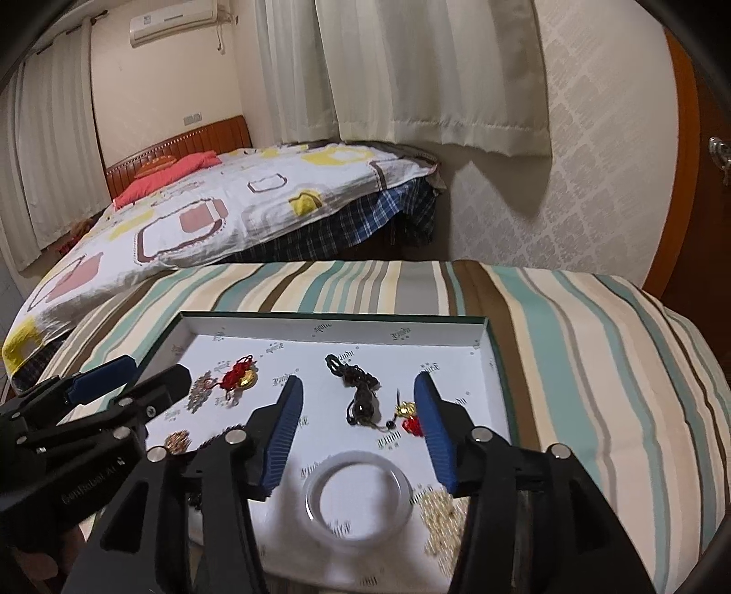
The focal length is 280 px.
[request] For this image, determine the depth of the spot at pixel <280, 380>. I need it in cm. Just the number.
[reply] 24.2
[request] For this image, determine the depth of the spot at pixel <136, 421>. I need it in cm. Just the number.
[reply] 8.2
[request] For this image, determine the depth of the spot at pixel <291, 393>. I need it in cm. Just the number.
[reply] 10.2
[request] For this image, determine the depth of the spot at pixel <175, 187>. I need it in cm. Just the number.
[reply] 117.2
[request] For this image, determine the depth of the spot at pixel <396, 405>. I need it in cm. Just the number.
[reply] 21.0
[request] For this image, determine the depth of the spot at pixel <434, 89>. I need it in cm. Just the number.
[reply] 59.4
